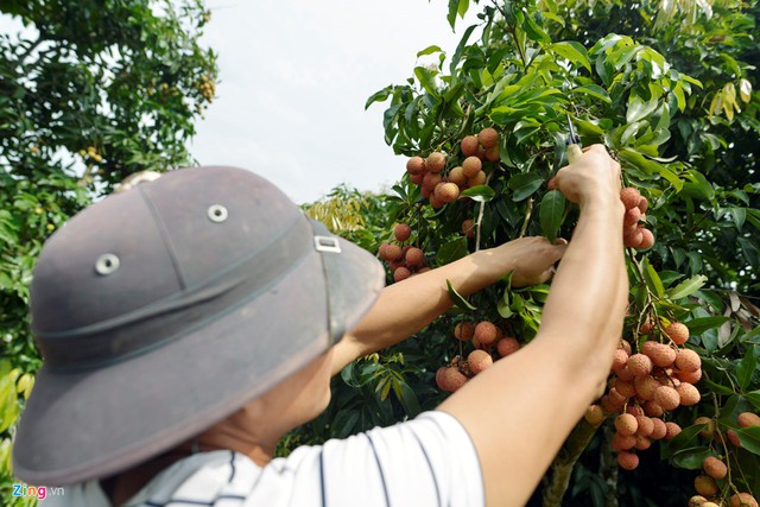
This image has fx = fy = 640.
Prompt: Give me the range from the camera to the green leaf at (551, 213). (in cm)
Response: Approximately 72.9 centimetres

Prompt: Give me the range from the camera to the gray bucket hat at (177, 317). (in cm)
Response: Approximately 46.8 centimetres

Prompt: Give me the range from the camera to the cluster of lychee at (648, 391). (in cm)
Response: Approximately 76.9 centimetres

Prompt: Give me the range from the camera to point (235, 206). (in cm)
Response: Approximately 50.3 centimetres

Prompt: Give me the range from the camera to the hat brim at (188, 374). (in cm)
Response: Approximately 45.7 centimetres

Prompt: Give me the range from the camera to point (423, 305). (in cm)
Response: Approximately 78.6 centimetres

